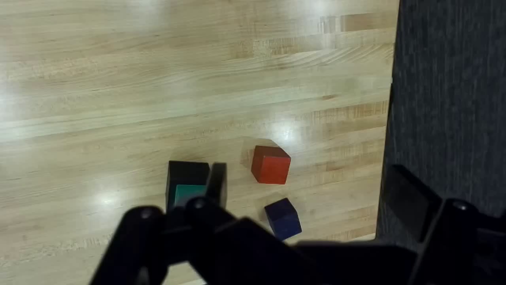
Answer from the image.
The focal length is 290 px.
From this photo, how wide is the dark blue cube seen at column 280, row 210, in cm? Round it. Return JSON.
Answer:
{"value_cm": 5}
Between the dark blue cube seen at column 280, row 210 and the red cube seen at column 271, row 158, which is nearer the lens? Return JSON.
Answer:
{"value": "red cube"}
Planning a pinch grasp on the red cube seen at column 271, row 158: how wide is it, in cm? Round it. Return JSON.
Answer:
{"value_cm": 7}
